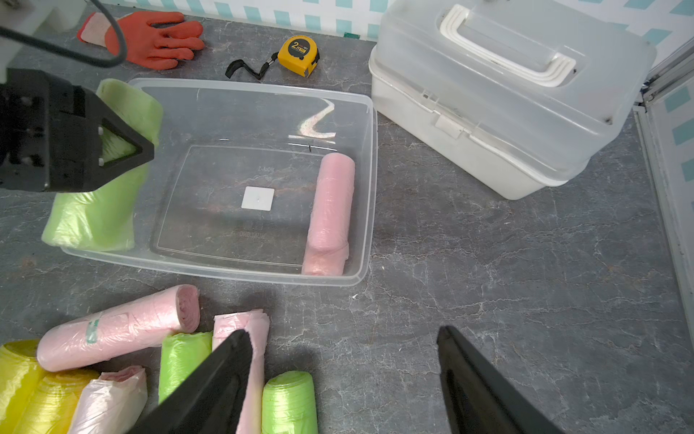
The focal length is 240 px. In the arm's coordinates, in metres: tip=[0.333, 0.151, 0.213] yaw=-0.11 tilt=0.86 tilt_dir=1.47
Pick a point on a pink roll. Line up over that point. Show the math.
Pink roll: pixel (330, 210)
Spot straight below the gripper: (343, 329)
Error right in the picture ≈ -0.016 m
Error up in the picture ≈ 0.120 m
Picture right, in the arm's axes = (cos(yaw), sin(yaw)) = (cos(-0.11), sin(-0.11)) = (0.994, -0.110)
Picture up, in the arm's axes = (-sin(yaw), cos(yaw)) = (0.110, 0.994)
Move = error right * picture right + error up * picture up = -0.016 * (0.994, -0.110) + 0.120 * (0.110, 0.994) = (-0.003, 0.121) m
New position = tip + move = (0.333, 0.151) + (-0.003, 0.121) = (0.330, 0.272) m
Distance to move = sqrt((-0.003)^2 + 0.121^2) = 0.121 m
Lined up to begin with (within 0.02 m)? 0.121 >= 0.02, so no
